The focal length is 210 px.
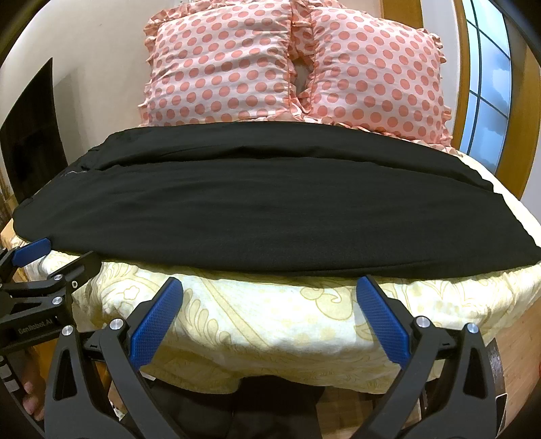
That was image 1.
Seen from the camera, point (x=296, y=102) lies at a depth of 45.7 centimetres.
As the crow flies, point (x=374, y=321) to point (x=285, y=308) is 4.7 centimetres.
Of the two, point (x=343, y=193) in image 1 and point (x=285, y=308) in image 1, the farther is point (x=343, y=193) in image 1.
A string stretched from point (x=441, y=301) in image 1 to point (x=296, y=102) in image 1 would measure 50.3 centimetres.
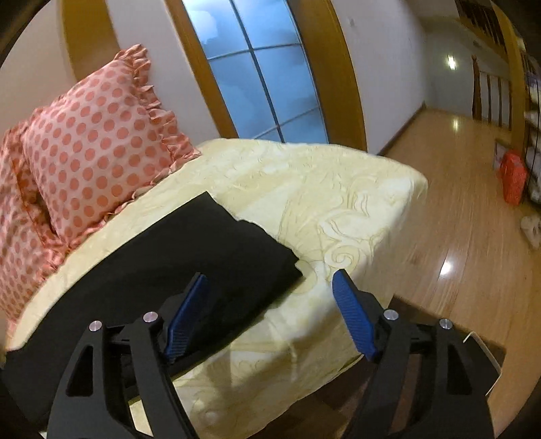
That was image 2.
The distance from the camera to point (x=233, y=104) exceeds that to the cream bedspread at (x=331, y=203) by 77.5 centimetres.
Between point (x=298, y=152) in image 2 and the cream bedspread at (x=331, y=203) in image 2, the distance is 13.2 centimetres.
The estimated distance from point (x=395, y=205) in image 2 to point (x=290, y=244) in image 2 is 9.5 centimetres.
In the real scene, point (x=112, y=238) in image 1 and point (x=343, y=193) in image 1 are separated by 20.7 centimetres, point to point.
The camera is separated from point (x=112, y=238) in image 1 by 13.7 centimetres.
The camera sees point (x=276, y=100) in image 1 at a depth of 44.1 centimetres.
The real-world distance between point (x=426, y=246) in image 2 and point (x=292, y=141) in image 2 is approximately 101.1 centimetres.
